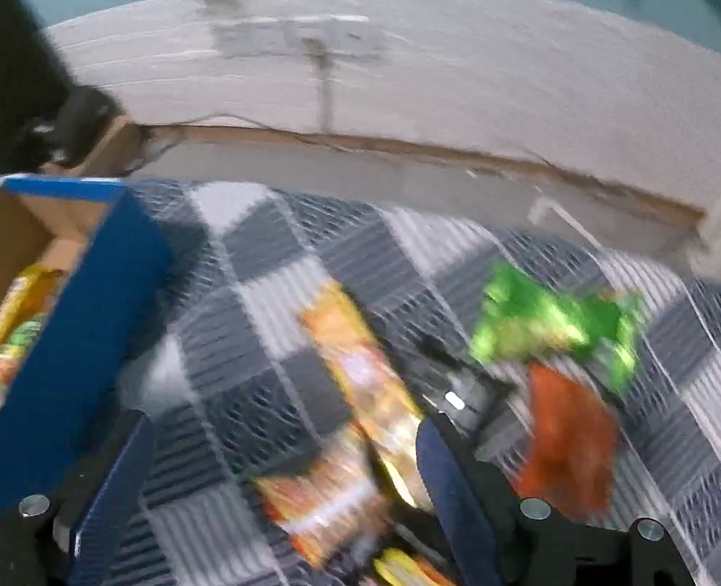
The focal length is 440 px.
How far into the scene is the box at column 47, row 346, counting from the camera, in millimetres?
259 millimetres
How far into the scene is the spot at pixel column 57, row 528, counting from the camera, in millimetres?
60 millimetres
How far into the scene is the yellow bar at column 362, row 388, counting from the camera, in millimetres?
303 millimetres
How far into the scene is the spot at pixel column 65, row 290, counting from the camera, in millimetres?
271 millimetres
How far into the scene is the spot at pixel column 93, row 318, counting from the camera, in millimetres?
309 millimetres
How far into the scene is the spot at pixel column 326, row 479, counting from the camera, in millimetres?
268 millimetres
